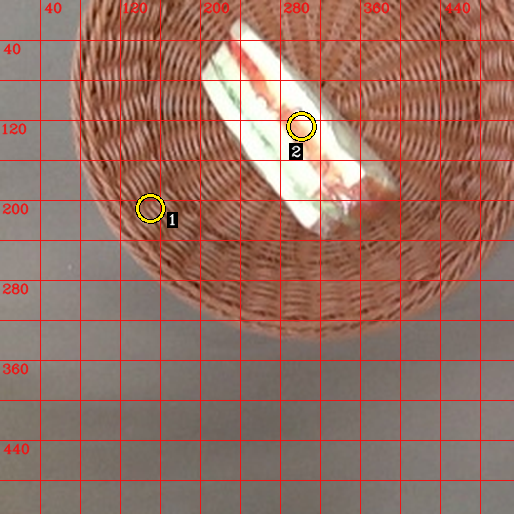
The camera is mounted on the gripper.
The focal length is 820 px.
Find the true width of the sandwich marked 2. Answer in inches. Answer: 2.2 in
